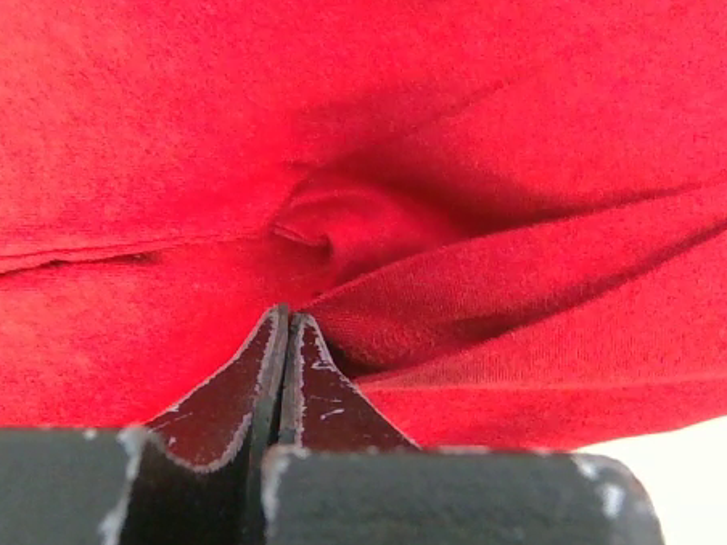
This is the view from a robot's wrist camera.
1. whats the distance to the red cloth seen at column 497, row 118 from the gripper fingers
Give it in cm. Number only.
7.6
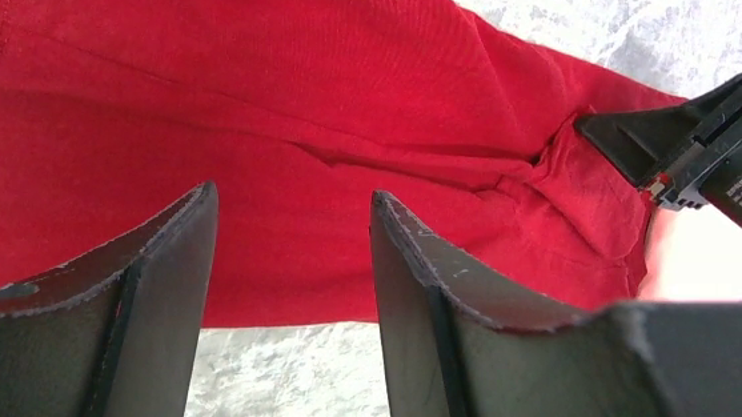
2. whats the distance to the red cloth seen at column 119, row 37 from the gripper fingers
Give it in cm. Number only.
14.5
